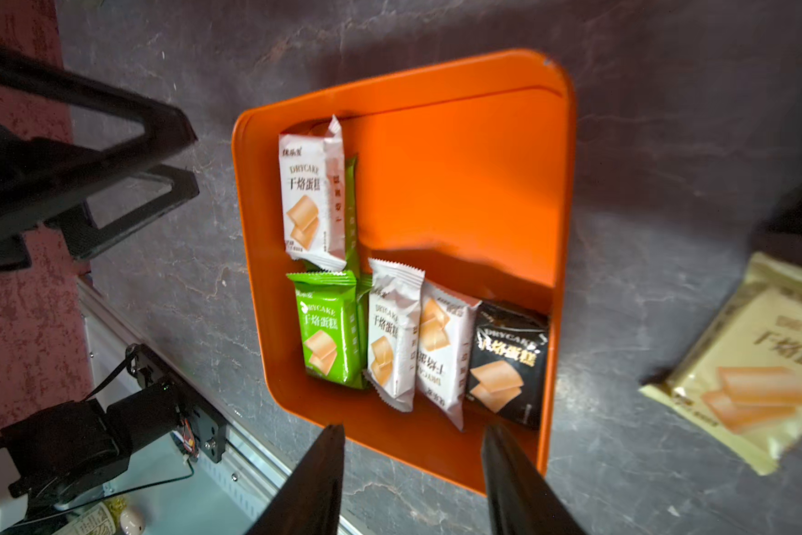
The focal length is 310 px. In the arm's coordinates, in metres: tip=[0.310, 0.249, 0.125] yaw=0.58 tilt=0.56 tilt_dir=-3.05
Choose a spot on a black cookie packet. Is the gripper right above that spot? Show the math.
Black cookie packet: pixel (511, 330)
Spot straight below the gripper: (491, 334)
Offset right in the image: about 0.011 m
Offset up in the image: about 0.004 m
Image right, in the arm's axes = (cos(yaw), sin(yaw)) = (cos(0.58), sin(0.58)) = (0.836, 0.548)
Image up, in the arm's axes = (-sin(yaw), cos(yaw)) = (-0.548, 0.836)
Move = offset right * image right + offset up * image up = 0.011 * (0.836, 0.548) + 0.004 * (-0.548, 0.836) = (0.007, 0.009) m
Goal = tip + move = (0.310, 0.249) + (0.007, 0.009) = (0.317, 0.258) m
Distance to move = sqrt(0.007^2 + 0.009^2) = 0.011 m
Lined up (within 0.02 m)? 0.011 < 0.02, so yes
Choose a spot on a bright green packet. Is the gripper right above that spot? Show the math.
Bright green packet: pixel (325, 290)
Spot straight below the gripper: (491, 334)
Offset right in the image: about -0.114 m
Offset up in the image: about 0.011 m
Image right, in the arm's axes = (cos(yaw), sin(yaw)) = (cos(0.58), sin(0.58)) = (0.836, 0.548)
Image up, in the arm's axes = (-sin(yaw), cos(yaw)) = (-0.548, 0.836)
Move = offset right * image right + offset up * image up = -0.114 * (0.836, 0.548) + 0.011 * (-0.548, 0.836) = (-0.101, -0.053) m
Goal = tip + move = (0.310, 0.249) + (-0.101, -0.053) = (0.209, 0.196) m
Distance to move = sqrt((-0.101)^2 + (-0.053)^2) = 0.114 m
Lined up (within 0.02 m)? 0.114 >= 0.02, so no
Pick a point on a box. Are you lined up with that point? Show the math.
Box: pixel (459, 132)
Spot straight below the gripper: (491, 334)
Offset right in the image: about -0.029 m
Offset up in the image: about 0.105 m
Image right, in the arm's axes = (cos(yaw), sin(yaw)) = (cos(0.58), sin(0.58)) = (0.836, 0.548)
Image up, in the arm's axes = (-sin(yaw), cos(yaw)) = (-0.548, 0.836)
Move = offset right * image right + offset up * image up = -0.029 * (0.836, 0.548) + 0.105 * (-0.548, 0.836) = (-0.082, 0.072) m
Goal = tip + move = (0.310, 0.249) + (-0.082, 0.072) = (0.228, 0.321) m
Distance to move = sqrt((-0.082)^2 + 0.072^2) = 0.109 m
Lined up (within 0.02 m)? 0.109 >= 0.02, so no
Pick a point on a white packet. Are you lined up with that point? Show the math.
White packet: pixel (310, 157)
Spot straight below the gripper: (491, 334)
Offset right in the image: about -0.117 m
Offset up in the image: about 0.093 m
Image right, in the arm's axes = (cos(yaw), sin(yaw)) = (cos(0.58), sin(0.58)) = (0.836, 0.548)
Image up, in the arm's axes = (-sin(yaw), cos(yaw)) = (-0.548, 0.836)
Move = offset right * image right + offset up * image up = -0.117 * (0.836, 0.548) + 0.093 * (-0.548, 0.836) = (-0.149, 0.014) m
Goal = tip + move = (0.310, 0.249) + (-0.149, 0.014) = (0.161, 0.263) m
Distance to move = sqrt((-0.149)^2 + 0.014^2) = 0.150 m
Lined up (within 0.02 m)? 0.150 >= 0.02, so no
